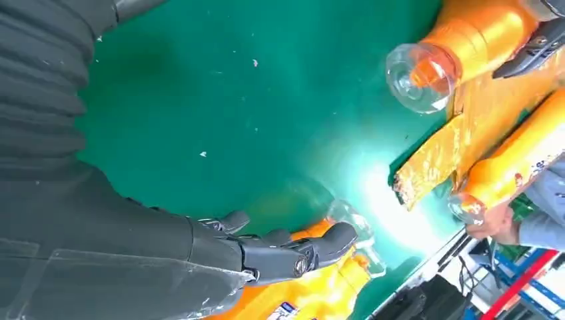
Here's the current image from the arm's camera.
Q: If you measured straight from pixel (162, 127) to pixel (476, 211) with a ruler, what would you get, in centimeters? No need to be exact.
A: 49 cm
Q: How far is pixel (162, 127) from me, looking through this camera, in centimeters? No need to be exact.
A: 19 cm
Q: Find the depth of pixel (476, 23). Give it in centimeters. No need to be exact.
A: 23 cm
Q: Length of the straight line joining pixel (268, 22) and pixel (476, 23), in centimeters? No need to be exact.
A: 17 cm
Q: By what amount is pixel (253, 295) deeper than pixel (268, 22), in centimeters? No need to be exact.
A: 9 cm
